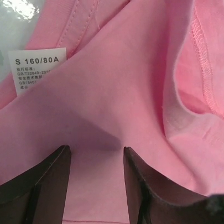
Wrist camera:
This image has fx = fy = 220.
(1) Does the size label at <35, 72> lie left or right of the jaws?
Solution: Left, I think.
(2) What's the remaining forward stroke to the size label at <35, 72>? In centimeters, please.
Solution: Still 1.7 centimeters.
